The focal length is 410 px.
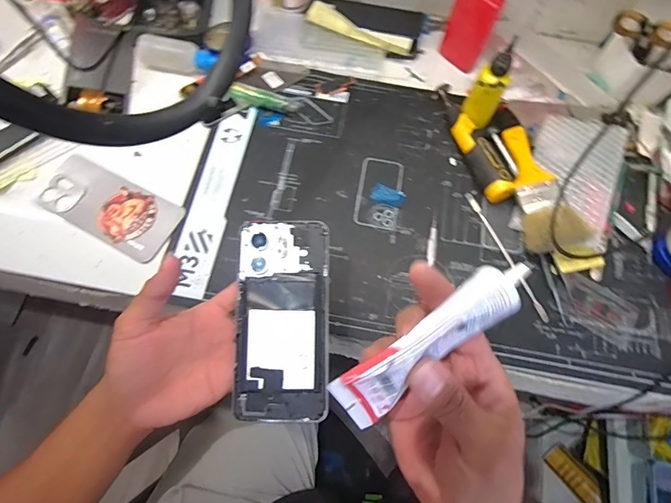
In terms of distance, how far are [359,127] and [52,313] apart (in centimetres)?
101.6

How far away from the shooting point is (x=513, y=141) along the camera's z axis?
0.493m

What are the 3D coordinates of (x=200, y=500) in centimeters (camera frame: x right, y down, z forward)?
(-15.3, 28.2, 46.6)

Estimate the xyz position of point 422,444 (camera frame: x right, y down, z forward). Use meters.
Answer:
(0.056, 0.124, 0.266)

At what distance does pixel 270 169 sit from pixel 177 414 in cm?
27.6

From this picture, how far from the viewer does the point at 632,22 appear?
46.0cm

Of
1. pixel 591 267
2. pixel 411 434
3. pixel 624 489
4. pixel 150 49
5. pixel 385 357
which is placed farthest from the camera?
pixel 624 489

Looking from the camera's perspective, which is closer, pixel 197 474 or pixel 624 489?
pixel 197 474

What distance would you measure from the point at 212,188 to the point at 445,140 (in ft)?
0.944

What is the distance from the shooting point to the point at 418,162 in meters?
0.498

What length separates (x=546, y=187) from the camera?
1.479 feet

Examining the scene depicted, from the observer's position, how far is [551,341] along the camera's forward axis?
42.2 centimetres

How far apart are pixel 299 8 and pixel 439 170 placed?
11.84 inches

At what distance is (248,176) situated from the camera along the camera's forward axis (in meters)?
0.475

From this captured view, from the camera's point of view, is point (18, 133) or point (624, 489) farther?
point (624, 489)

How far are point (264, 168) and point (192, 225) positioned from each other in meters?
0.105

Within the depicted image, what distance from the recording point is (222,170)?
1.562ft

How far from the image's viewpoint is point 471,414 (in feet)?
0.746

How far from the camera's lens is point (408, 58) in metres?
0.560

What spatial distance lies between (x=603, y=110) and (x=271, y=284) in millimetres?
488

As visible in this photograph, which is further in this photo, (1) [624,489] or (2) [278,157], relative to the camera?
(1) [624,489]

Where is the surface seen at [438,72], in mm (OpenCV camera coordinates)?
(139, -243, 559)

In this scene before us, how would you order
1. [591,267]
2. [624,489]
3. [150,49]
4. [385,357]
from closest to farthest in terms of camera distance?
[385,357]
[591,267]
[150,49]
[624,489]
